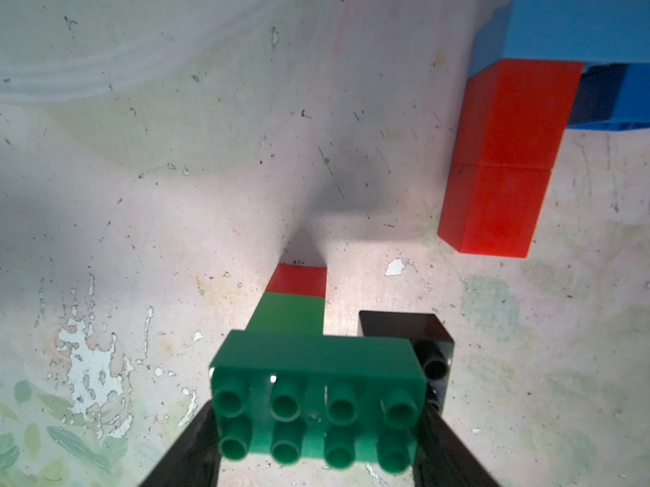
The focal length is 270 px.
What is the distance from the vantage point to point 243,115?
16.0 centimetres

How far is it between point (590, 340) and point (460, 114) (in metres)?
0.158

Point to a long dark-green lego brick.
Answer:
(316,380)

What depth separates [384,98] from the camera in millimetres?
154

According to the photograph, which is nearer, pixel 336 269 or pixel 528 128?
pixel 528 128

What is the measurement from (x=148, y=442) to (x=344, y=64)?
1.025ft

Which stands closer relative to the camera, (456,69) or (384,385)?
(384,385)

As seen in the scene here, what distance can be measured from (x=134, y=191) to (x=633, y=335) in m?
0.329

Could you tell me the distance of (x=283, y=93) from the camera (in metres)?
0.156

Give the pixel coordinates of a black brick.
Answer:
(405, 327)

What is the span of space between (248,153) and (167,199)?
6.2cm

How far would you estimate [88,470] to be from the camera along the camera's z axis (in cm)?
24.1

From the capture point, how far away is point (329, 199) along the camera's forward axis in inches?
6.65

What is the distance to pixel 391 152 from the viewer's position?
16.1 cm

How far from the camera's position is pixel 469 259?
174 millimetres

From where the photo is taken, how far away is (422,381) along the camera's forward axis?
2.97 inches

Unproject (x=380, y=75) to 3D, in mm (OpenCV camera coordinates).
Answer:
(29, -84, 152)

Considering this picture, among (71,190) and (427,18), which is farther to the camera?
(71,190)

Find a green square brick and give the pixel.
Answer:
(289,311)

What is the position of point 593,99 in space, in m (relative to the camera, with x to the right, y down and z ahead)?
(0.120, -0.060, 0.133)
